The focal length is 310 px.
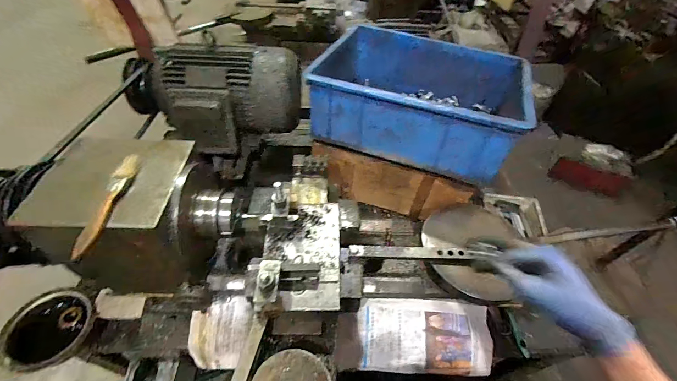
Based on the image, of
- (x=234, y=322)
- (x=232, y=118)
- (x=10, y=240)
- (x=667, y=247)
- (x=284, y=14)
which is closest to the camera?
(x=10, y=240)

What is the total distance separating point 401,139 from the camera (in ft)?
1.924

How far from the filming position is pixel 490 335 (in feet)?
1.844

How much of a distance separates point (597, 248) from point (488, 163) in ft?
4.625

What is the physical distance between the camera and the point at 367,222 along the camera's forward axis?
23.16 inches

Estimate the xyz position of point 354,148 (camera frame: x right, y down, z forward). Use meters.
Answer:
(0.033, -0.088, 0.649)

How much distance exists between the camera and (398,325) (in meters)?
0.560

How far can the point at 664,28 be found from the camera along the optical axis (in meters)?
1.518

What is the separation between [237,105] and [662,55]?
89.95 inches

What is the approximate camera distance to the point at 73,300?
0.560 metres

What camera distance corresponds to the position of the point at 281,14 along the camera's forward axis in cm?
120.7

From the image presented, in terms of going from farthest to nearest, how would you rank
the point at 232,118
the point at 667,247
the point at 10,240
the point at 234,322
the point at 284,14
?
the point at 667,247 > the point at 284,14 > the point at 232,118 > the point at 234,322 > the point at 10,240

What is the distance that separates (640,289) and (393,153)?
62.47 inches

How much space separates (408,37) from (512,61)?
23.2 cm

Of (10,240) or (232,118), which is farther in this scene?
(232,118)

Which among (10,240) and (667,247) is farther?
(667,247)

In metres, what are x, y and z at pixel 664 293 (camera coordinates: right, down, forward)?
(1.453, 0.459, 1.365)

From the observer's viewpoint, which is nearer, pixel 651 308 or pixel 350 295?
pixel 350 295

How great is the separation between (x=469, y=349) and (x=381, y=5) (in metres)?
1.130

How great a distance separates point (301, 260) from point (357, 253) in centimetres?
10.3

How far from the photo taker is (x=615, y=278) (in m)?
1.464

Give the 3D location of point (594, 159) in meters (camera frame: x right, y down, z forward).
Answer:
(1.561, -0.189, 1.866)

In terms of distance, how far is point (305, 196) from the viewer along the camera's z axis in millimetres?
568
